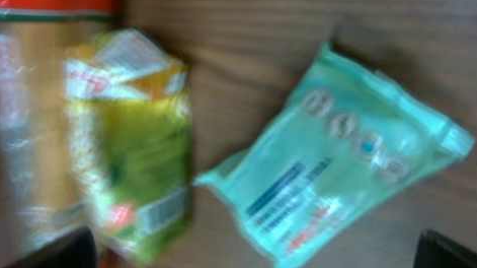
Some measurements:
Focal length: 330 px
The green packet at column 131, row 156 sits twelve centimetres from the gripper's fingertips.
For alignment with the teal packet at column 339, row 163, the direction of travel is right.
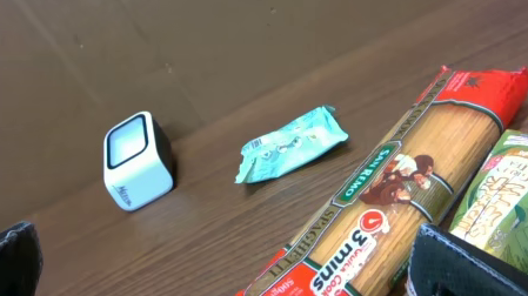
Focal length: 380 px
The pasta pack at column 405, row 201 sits twenty-two centimetres from the gripper's fingertips.
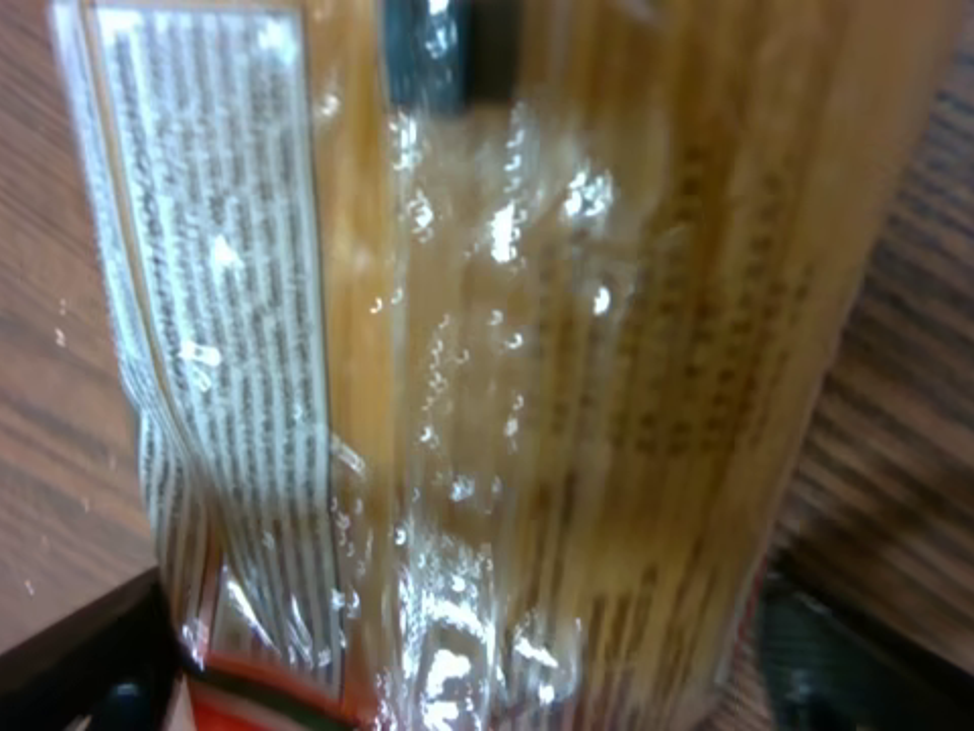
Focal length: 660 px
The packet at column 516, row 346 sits five centimetres from the gripper's fingertips.
